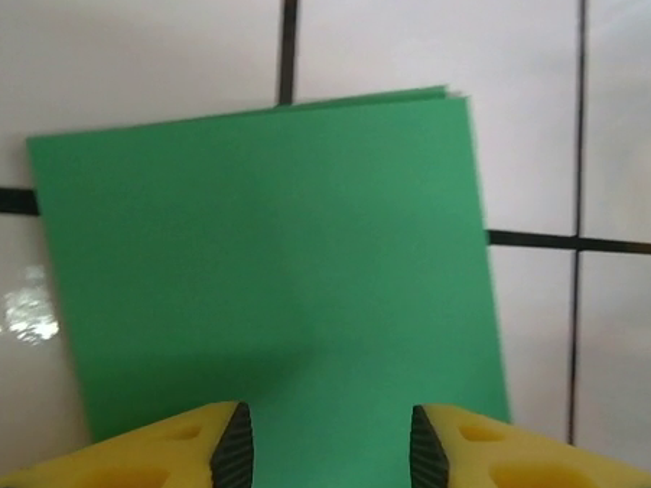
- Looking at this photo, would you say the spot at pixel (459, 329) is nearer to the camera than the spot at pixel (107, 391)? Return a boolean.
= false
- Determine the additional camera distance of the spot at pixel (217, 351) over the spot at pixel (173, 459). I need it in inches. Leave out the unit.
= 1.1
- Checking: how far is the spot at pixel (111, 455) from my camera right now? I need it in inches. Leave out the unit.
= 2.9
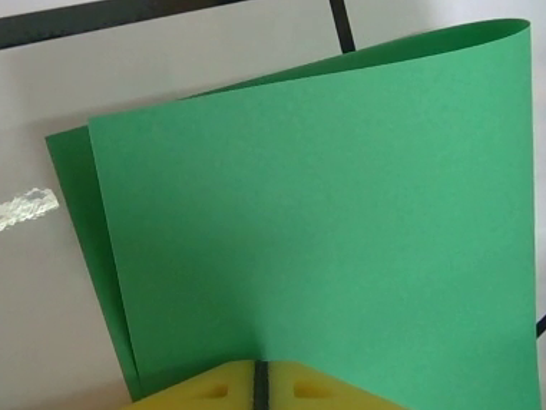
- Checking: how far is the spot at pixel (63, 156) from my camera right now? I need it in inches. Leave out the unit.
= 3.0
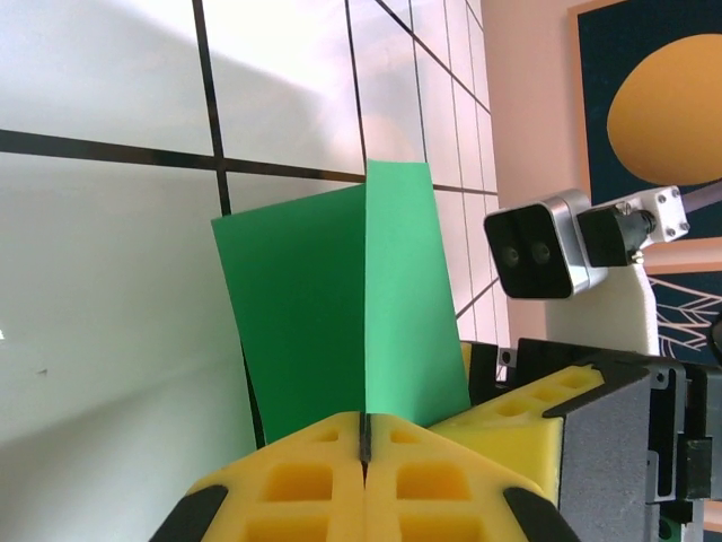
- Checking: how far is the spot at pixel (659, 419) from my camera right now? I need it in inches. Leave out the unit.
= 5.7
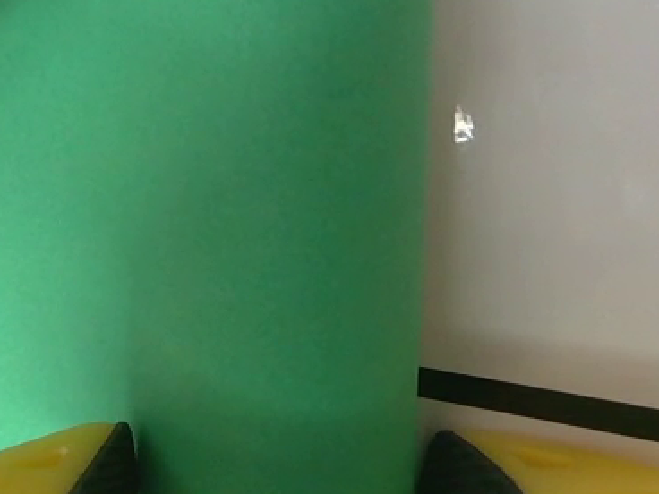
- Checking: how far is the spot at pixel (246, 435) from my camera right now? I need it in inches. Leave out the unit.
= 3.3
